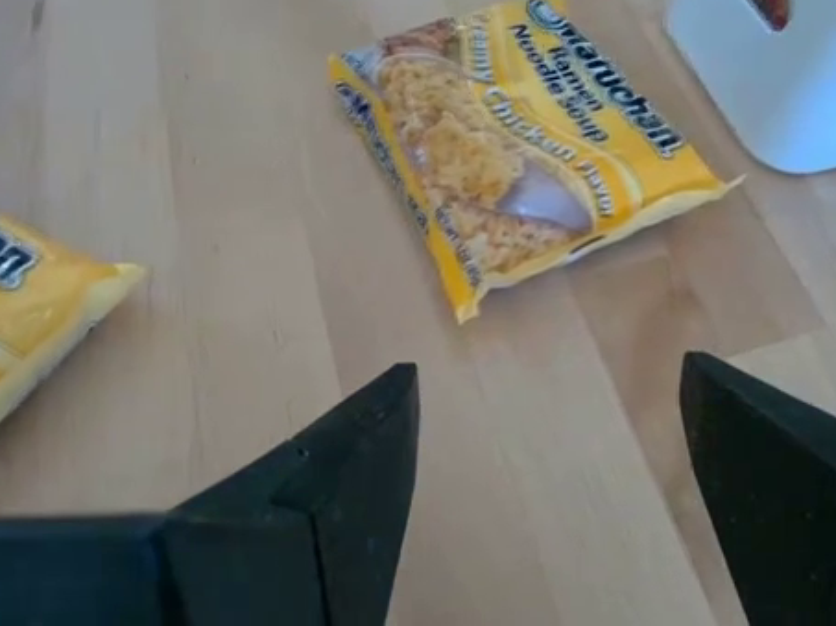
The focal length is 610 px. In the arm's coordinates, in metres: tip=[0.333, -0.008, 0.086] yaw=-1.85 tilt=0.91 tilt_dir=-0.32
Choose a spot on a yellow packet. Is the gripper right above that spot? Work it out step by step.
Yellow packet: at (523, 137)
Going straight down, the gripper lands at: (499, 508)
Gap right in the picture ≈ 0.007 m
Gap up in the picture ≈ 0.124 m
Picture right, in the arm's axes = (cos(yaw), sin(yaw)) = (cos(-1.85), sin(-1.85)) = (-0.276, -0.961)
Picture up, in the arm's axes = (-sin(yaw), cos(yaw)) = (0.961, -0.276)
Move = gap right × picture right + gap up × picture up = 0.007 × (-0.276, -0.961) + 0.124 × (0.961, -0.276) = (0.117, -0.041) m
New position = tip + move = (0.333, -0.008) + (0.117, -0.041) = (0.450, -0.049) m
Distance to move = √(0.117² + (-0.041)²) = 0.124 m
Lined up (within 0.02 m)? 0.124 ≥ 0.02, so no
